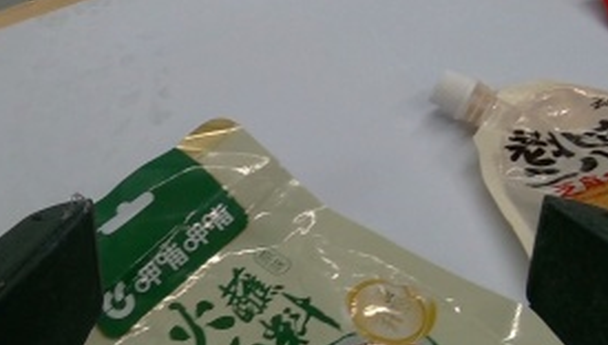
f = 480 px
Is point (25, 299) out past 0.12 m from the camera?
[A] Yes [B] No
[B]
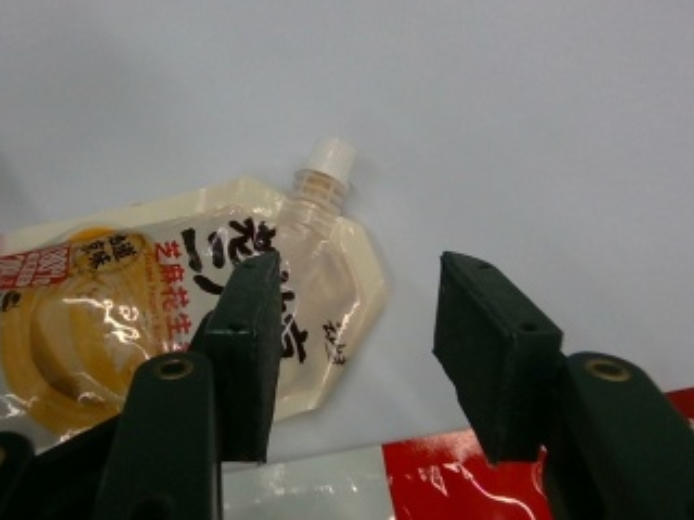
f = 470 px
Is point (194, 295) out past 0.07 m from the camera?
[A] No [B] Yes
[B]
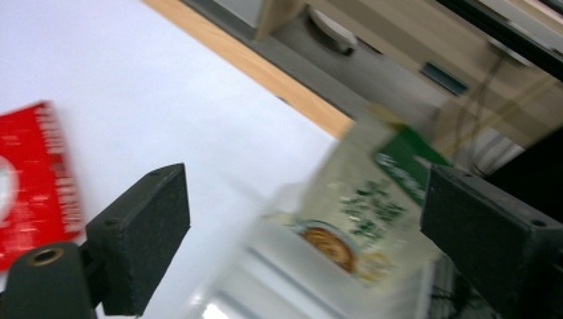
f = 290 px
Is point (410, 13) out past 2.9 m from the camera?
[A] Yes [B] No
[B]
